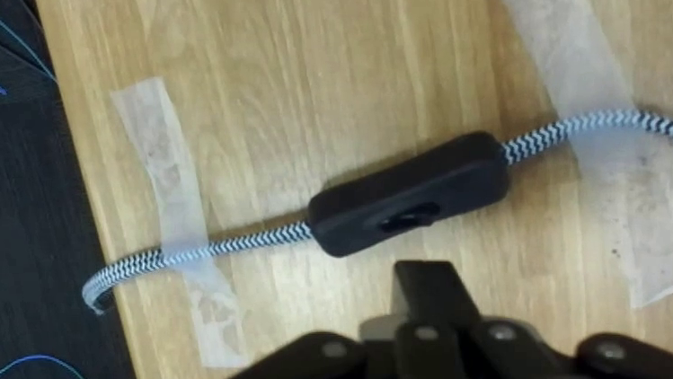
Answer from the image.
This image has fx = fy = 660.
Which sits in front relative to the camera, the black switch at (423, 186) or the surface at (158, 282)? -> The black switch at (423, 186).
Distance from the black switch at (423, 186) to the surface at (587, 168)? -> 5.0 centimetres.
Work out how far the surface at (493, 293) is from the camera's viewpoint. -> 21.1 centimetres.
